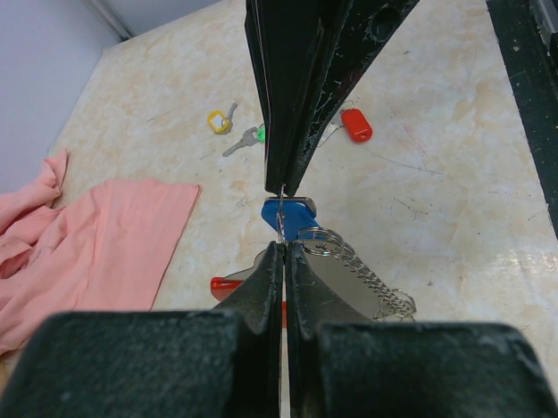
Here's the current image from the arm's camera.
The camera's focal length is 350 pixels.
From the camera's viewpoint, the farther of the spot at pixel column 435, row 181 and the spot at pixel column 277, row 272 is the spot at pixel column 435, row 181.
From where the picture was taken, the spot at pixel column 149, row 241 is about 15.8 inches away.
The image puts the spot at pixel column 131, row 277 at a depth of 15.1 inches.
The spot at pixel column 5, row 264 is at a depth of 17.3 inches.
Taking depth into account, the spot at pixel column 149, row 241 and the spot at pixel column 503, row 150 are 14.4 inches apart.
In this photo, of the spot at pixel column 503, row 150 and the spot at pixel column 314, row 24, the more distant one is the spot at pixel column 503, row 150.
